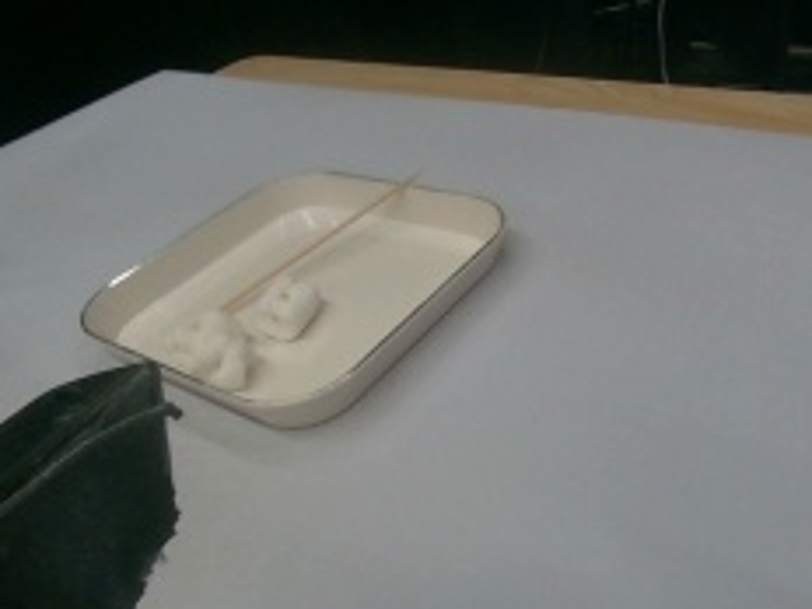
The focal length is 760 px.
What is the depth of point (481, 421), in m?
0.26
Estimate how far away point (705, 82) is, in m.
1.79
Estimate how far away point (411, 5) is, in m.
1.64
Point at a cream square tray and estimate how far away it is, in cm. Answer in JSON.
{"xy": [404, 264], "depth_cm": 34.6}
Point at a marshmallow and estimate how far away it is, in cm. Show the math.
Location: (288, 306)
Opposite edges: (272, 338), (300, 282)
Size in pixels = √((300 − 272)² + (338 − 282)²) = 63 px
Actual size ≈ 2.7 cm
Distance = focal length × actual size / size in pixels = 760 × 2.7 / 63 = 32.6 cm
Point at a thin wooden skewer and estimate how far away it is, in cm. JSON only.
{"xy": [397, 190], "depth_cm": 37.2}
